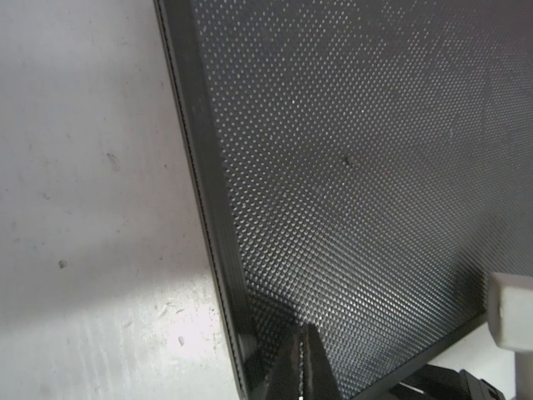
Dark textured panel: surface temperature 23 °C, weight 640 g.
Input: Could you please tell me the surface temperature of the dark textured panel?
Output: The surface temperature of the dark textured panel is 23 °C.
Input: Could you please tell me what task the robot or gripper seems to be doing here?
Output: Possibly reaching toward a textured panel
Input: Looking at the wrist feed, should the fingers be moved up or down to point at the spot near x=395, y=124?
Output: up
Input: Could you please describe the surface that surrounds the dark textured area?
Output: It is a smooth, pale surface with some scuffs and small specks.
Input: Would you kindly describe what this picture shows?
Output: The picture shows a close-up of a dark, textured panel with a raised border next to a pale, scuffed surface, with black gripper-like parts at the bottom and a white object at the right edge.
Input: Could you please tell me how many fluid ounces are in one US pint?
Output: There are 16 US fluid ounces in one US pint.
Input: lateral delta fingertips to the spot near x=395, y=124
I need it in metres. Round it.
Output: right 0.06 m
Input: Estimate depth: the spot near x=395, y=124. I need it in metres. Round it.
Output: about 0.12 m
